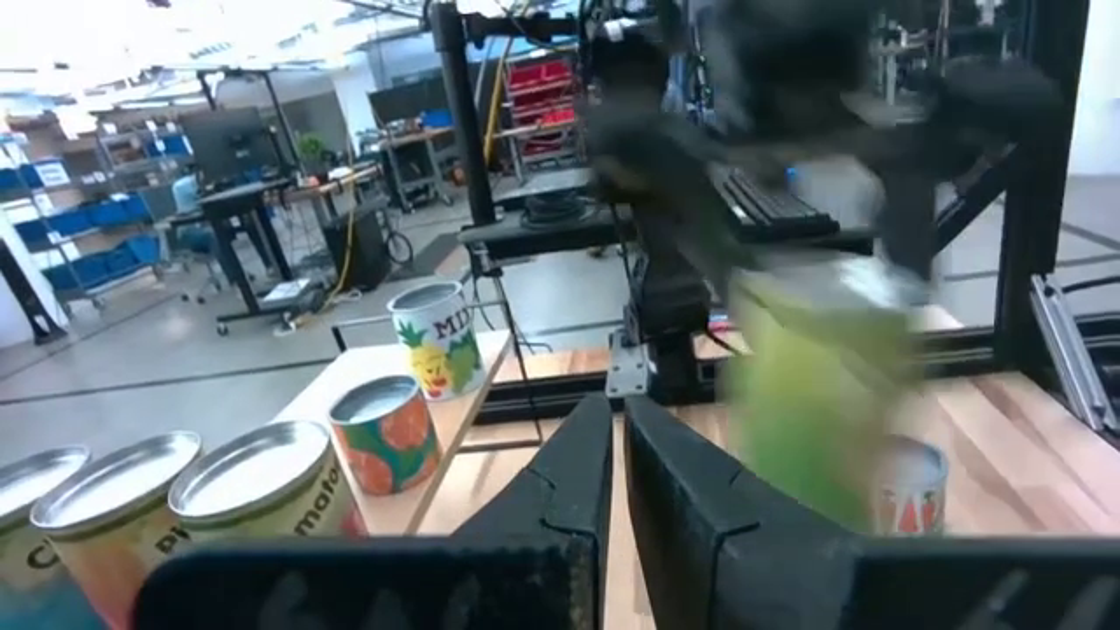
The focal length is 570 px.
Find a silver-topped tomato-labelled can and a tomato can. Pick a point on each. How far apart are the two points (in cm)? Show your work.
Silver-topped tomato-labelled can: pixel (44, 602), depth: about 26.6 cm
Tomato can: pixel (382, 426), depth: about 35.6 cm
Gap in the image plane: about 14.7 cm
Depth gap = 35.6 - 26.6 = 9.0 cm
Straight-line distance = sqrt(gap in the image plane^2 + depth gap^2) = sqrt(14.7^2 + 9.0^2) = 17.2 cm
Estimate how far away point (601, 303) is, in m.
3.30
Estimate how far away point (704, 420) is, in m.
0.63
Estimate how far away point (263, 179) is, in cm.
394.9
